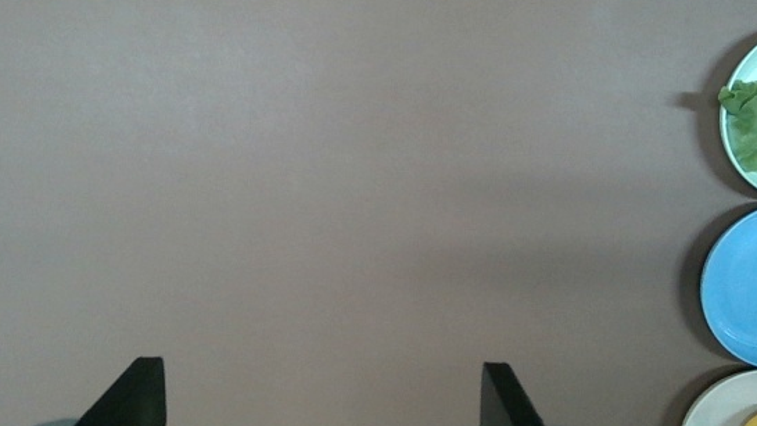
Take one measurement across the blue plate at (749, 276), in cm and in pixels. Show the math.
Physical size ≈ 17.3 cm
Opposite edges: (748, 215), (748, 362)
Size in pixels = 362 - 215 = 147 px
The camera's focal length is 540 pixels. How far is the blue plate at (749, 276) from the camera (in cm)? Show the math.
Depth = focal length × physical size / size in pixels = 540 × 17.3 / 147 = 63.6 cm
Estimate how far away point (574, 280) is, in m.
0.63
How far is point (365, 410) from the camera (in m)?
0.65
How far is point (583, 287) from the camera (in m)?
0.63
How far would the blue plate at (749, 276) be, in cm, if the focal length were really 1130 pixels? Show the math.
Depth = focal length × physical size / size in pixels = 1130 × 17.3 / 147 = 133.0 cm
